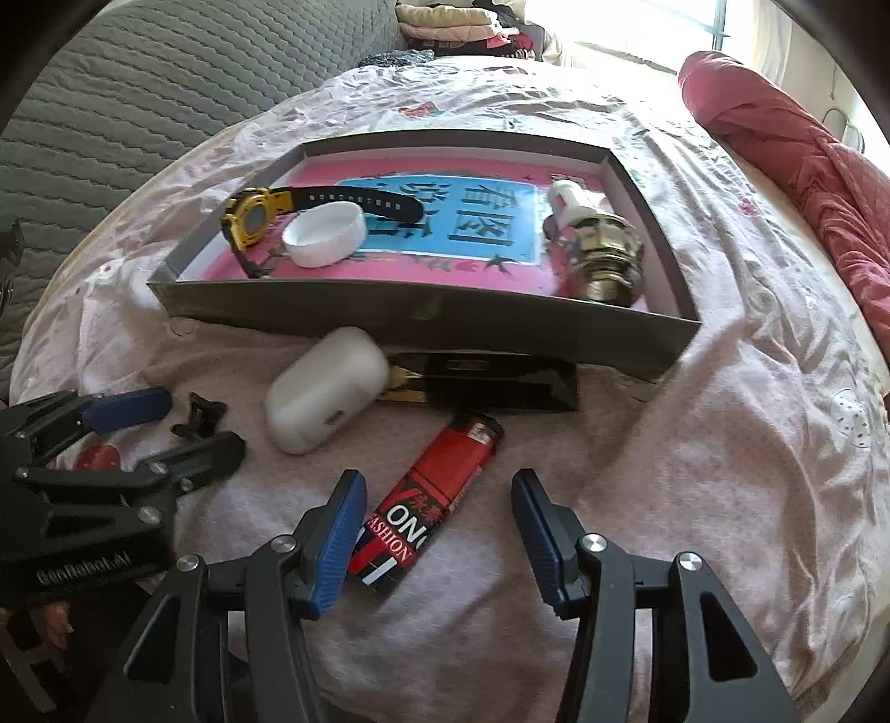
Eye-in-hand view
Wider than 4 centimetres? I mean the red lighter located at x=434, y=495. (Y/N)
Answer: N
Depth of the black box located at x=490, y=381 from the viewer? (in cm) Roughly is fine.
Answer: about 13 centimetres
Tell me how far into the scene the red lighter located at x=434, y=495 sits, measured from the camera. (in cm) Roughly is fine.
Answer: about 11 centimetres
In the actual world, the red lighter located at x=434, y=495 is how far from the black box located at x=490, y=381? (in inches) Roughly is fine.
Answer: about 2 inches
